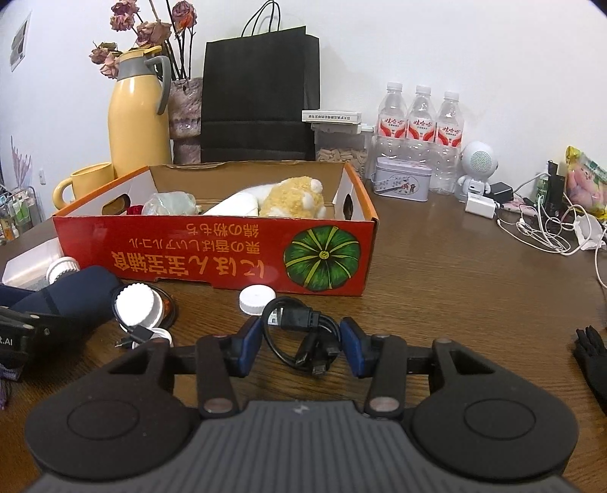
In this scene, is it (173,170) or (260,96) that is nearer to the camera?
(173,170)

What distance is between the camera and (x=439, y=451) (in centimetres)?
3.8

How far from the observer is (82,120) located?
0.797m

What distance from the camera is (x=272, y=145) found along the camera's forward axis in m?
0.542

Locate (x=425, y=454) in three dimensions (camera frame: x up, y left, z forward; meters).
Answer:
(-0.037, -0.023, 0.039)

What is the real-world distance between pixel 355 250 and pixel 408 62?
20.62 inches

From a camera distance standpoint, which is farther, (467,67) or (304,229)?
(467,67)

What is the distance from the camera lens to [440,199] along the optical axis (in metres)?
0.509

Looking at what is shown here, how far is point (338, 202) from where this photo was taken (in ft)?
1.263

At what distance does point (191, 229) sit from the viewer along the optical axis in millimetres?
209

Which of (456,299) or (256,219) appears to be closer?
(256,219)

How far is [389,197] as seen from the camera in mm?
495

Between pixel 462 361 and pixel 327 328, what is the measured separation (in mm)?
80

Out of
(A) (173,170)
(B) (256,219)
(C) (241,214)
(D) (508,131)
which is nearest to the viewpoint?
(B) (256,219)

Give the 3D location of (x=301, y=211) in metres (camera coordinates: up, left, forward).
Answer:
(0.040, 0.002, 0.266)

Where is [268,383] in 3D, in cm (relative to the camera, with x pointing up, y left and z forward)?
(-7.9, 2.1, 16.0)

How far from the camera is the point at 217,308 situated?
0.219 meters

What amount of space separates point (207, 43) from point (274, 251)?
57.5cm

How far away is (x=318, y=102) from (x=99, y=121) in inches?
33.23

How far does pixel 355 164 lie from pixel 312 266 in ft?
1.151

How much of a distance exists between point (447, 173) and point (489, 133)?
151 mm

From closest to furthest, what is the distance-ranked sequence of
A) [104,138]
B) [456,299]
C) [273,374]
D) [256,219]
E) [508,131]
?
[273,374] → [256,219] → [456,299] → [508,131] → [104,138]

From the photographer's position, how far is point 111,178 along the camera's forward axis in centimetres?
45.5
